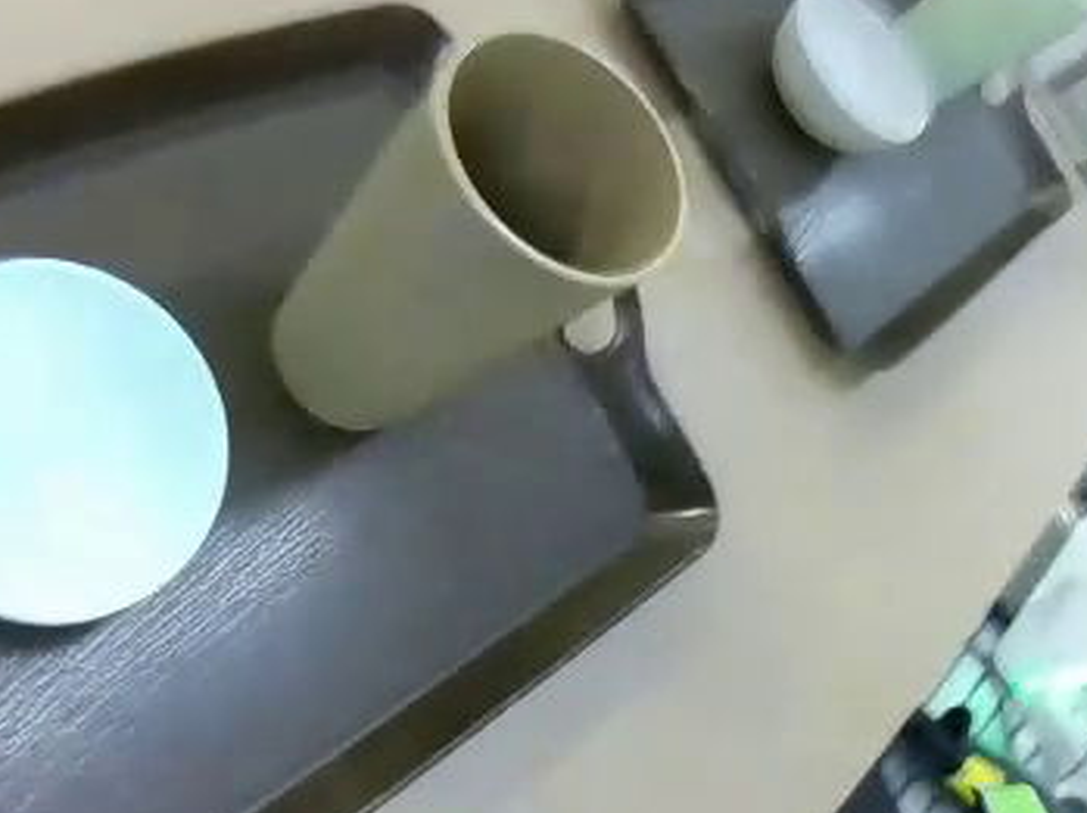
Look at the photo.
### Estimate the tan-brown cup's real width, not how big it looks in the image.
7.4 centimetres.

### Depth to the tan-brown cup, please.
37.9 centimetres.

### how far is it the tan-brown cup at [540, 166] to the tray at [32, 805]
27.3 centimetres.

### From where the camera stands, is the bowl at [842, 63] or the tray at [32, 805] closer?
The tray.

